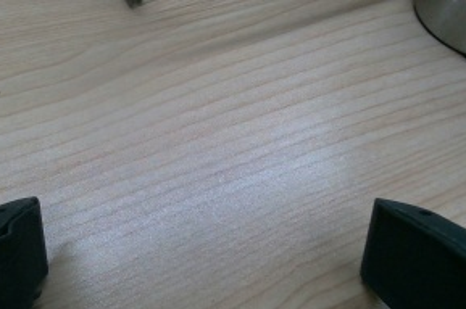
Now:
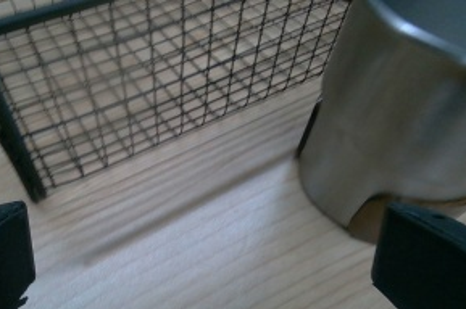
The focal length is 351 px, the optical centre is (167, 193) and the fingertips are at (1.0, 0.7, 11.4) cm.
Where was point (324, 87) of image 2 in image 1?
out of view
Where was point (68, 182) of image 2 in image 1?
out of view
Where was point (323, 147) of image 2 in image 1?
out of view
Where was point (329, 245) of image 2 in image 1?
[447, 68]
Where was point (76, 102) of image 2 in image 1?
out of view
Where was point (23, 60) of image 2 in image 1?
out of view
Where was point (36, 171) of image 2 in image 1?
out of view
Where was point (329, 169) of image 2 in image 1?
out of view
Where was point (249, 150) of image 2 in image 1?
out of view
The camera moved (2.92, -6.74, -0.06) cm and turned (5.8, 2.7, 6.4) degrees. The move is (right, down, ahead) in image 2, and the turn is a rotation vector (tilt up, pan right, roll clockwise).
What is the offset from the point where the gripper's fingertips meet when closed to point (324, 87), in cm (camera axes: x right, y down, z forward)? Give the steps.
Match in image 1: out of view, so can't triangulate
Depth by eye ≈ 12.5 cm
Right of the camera = (x − centre x) × depth / focal length = (324 − 167) × 12.5 / 351 = 5.6 cm
Down from the camera = (y − centre y) × depth / focal length = (87 − 193) × 12.5 / 351 = -3.8 cm
From the fingertips = (right, down, depth) − fingertips = (5.6, -3.8, 12.5) − (1.0, 0.7, 11.4) = (4.6, -4.5, 1.1) cm
Between the fingers? no
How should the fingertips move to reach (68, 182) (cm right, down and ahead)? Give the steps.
Match in image 1: out of view, so can't triangulate
Depth by eye ≈ 16.5 cm
Right of the camera = (x − centre x) × depth / focal length = (68 − 167) × 16.5 / 351 = -4.7 cm
Down from the camera = (y − centre y) × depth / focal length = (182 − 193) × 16.5 / 351 = -0.5 cm
From the fingertips = (right, down, depth) − fingertips = (-4.7, -0.5, 16.5) − (1.0, 0.7, 11.4) = (-5.7, -1.2, 5.1) cm
Between the fingers? no
